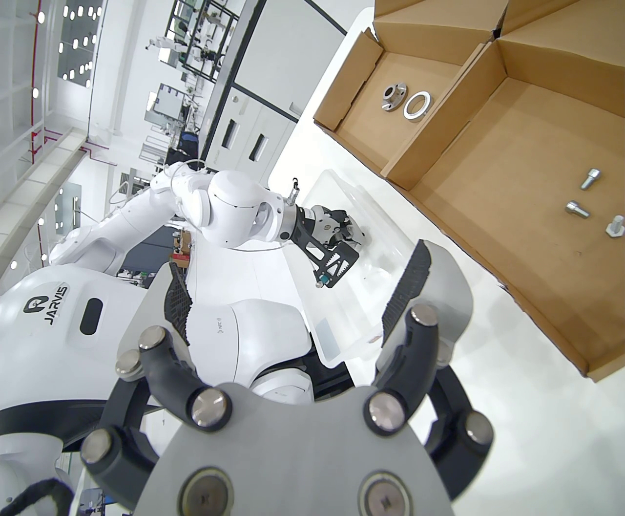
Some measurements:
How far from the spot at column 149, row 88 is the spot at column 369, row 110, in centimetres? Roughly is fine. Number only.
601

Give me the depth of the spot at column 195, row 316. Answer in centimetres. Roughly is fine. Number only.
50

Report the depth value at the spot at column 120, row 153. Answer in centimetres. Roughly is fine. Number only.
551

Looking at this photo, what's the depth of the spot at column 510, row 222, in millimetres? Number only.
266

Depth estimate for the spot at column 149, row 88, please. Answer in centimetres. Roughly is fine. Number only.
463

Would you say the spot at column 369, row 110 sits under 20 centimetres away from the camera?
no

